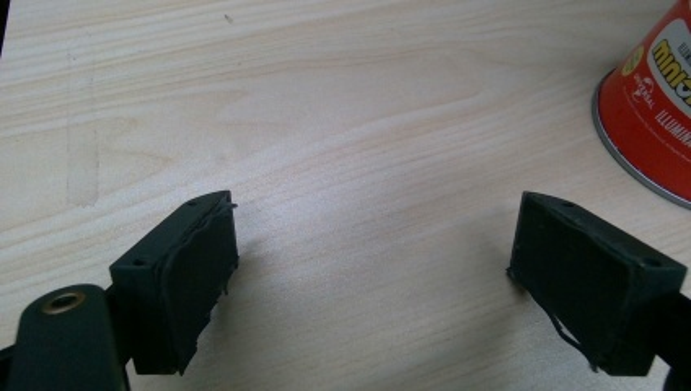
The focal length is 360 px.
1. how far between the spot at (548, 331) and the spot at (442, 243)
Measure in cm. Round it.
4 cm
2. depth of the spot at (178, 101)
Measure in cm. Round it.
13 cm
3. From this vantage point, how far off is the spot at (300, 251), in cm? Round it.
10 cm
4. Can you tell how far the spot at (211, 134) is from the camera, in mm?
125 mm
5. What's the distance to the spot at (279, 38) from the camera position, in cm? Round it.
15 cm
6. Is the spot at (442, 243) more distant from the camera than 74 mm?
yes
